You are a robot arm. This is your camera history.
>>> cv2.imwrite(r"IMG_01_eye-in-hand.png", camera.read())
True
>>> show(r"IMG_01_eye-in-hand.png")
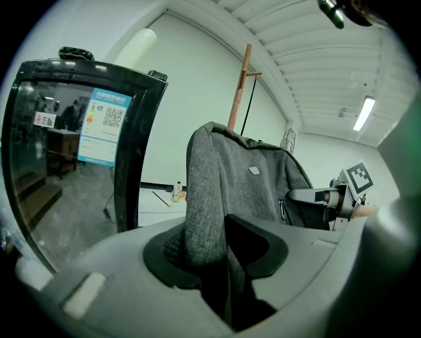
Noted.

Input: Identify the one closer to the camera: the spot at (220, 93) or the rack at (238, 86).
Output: The rack at (238, 86).
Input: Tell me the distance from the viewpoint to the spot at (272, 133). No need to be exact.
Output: Approx. 195cm.
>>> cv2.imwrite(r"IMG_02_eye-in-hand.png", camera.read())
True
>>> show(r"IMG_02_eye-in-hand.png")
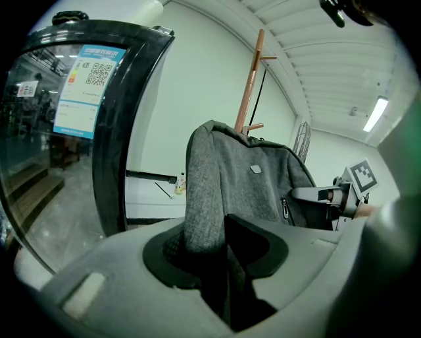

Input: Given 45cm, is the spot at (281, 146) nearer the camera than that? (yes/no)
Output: Yes.
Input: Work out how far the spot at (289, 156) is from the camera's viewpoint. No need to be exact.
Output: Approx. 19cm.
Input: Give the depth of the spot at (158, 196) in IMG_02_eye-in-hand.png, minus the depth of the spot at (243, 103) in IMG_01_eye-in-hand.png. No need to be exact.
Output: -48cm.
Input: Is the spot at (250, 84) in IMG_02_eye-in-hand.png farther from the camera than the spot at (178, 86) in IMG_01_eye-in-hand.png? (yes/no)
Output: No.
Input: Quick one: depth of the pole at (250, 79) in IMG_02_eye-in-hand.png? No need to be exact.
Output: Approx. 31cm.
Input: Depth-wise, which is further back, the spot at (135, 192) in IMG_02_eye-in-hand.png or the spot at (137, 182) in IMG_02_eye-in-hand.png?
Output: The spot at (137, 182) in IMG_02_eye-in-hand.png.
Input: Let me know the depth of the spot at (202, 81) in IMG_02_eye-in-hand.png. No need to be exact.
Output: Approx. 82cm.
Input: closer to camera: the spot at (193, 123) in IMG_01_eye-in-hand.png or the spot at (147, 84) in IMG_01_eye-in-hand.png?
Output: The spot at (147, 84) in IMG_01_eye-in-hand.png.
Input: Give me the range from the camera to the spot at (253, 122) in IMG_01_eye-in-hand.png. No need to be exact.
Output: Approx. 151cm.
